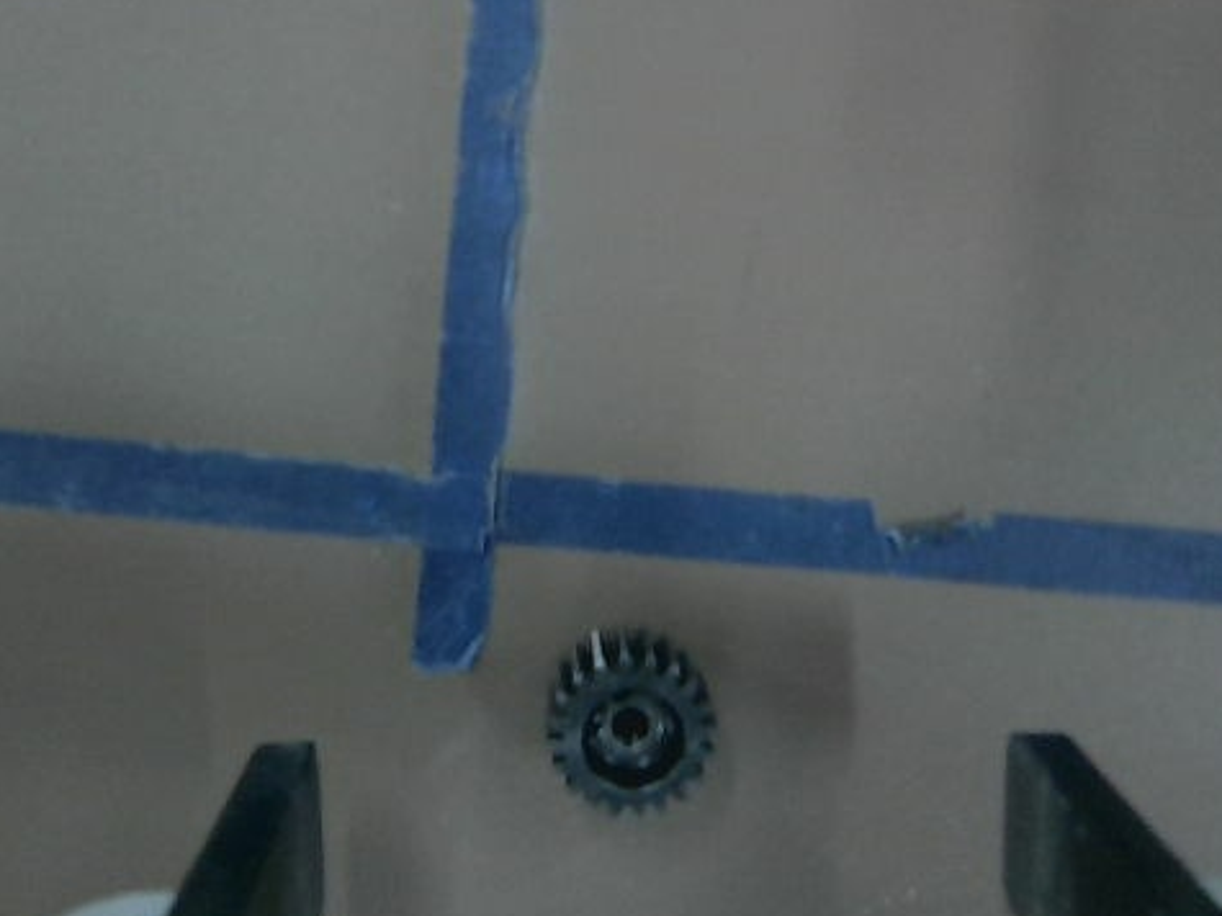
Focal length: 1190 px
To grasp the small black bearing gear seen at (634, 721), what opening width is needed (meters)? 0.022 m.
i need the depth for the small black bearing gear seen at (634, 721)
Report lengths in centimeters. 16.1 cm.
